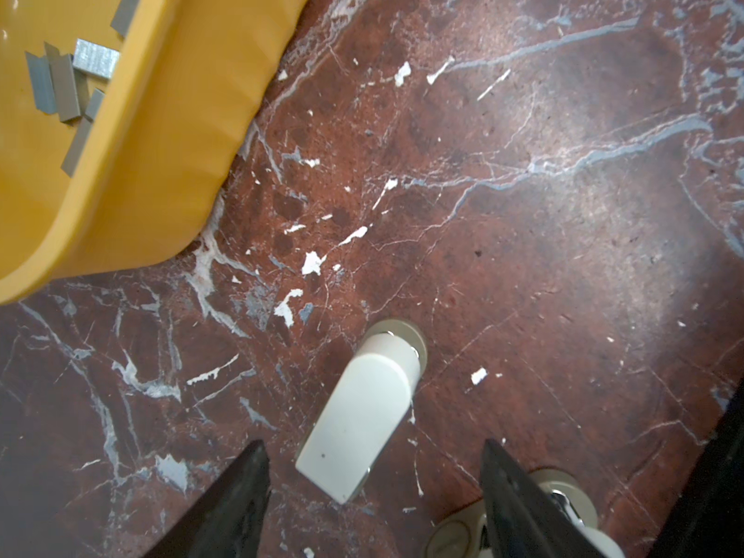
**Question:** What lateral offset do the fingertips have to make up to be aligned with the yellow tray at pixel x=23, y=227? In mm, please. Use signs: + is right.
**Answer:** -144

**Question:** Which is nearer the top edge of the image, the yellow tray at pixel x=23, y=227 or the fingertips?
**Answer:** the yellow tray at pixel x=23, y=227

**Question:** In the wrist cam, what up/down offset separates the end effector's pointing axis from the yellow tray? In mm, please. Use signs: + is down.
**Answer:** -47

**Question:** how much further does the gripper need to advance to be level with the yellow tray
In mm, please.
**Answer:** 65

